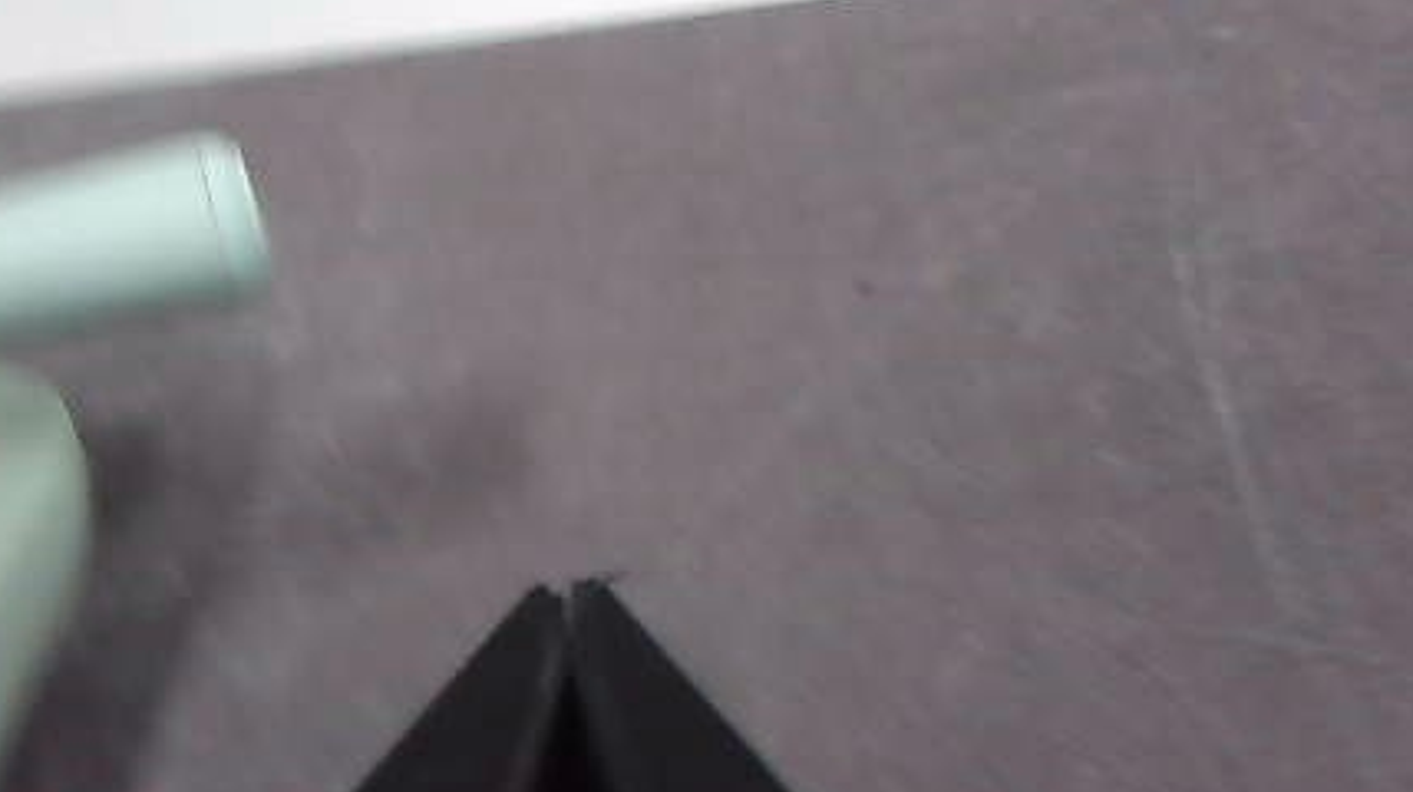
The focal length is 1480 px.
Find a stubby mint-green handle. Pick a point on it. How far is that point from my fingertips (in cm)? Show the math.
Where the fingertips would meet: at (573, 632), depth ≈ 12.3 cm
Stubby mint-green handle: at (143, 229), depth ≈ 29.0 cm
Ahead = object depth − fingertip depth = 29.0 − 12.3 = 16.7 cm
Right of the fingertips ≈ -8.2 cm
Down from the fingertips ≈ -3.9 cm
Distance = √(ahead² + right² + down²) = √(16.7² + (-8.2)² + (-3.9)²) = 19.0 cm
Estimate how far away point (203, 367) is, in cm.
47.5
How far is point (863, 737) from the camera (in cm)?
30.2
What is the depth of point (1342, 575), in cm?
32.5
